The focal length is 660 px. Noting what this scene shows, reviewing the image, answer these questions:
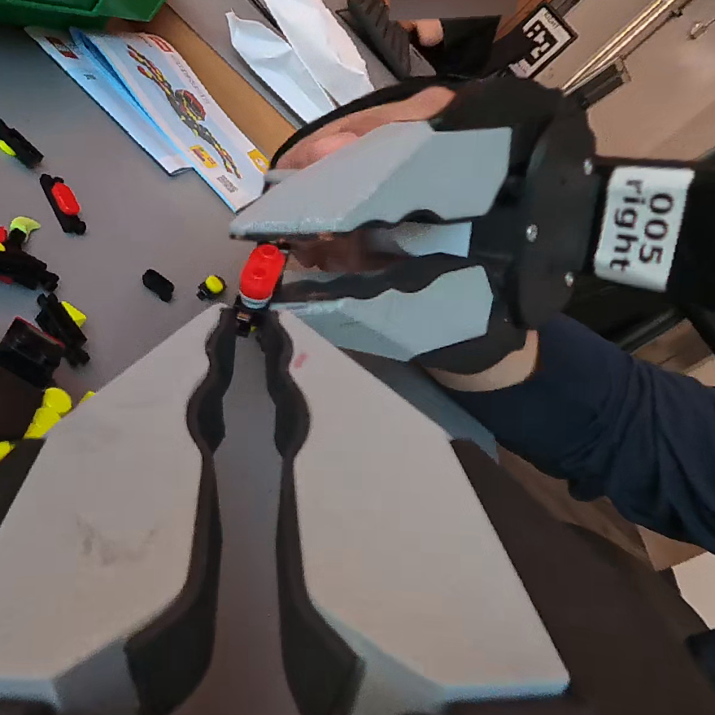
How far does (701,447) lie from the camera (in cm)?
47.0

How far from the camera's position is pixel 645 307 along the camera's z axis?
3.773ft

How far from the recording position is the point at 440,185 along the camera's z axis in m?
0.189

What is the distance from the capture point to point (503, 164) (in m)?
0.212

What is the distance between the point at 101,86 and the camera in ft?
1.097

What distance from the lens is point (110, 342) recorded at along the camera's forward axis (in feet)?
0.732

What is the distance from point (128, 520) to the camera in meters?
0.077

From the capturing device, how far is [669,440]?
0.472 m

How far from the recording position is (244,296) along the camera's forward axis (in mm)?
149
